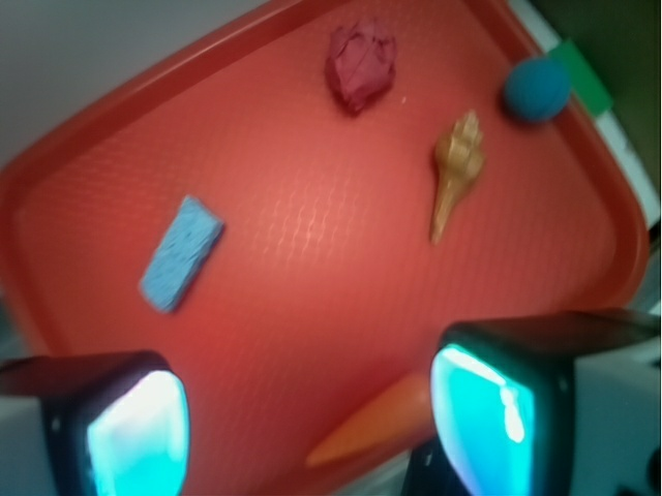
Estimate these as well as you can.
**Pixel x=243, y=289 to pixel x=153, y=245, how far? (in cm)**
6.4cm

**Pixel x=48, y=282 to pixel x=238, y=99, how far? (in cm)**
17.2cm

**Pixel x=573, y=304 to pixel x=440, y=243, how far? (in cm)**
9.9cm

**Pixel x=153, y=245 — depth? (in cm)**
21.3cm

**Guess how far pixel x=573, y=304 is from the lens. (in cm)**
21.4cm

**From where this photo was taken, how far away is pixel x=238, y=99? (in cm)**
21.9cm

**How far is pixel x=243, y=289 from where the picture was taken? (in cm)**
21.3cm

